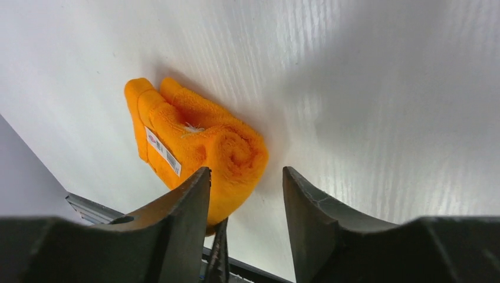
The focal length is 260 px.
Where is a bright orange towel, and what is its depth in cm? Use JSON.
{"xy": [221, 145], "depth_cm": 16.8}
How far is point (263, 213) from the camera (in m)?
0.244
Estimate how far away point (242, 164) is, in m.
0.174
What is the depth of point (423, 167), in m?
0.138
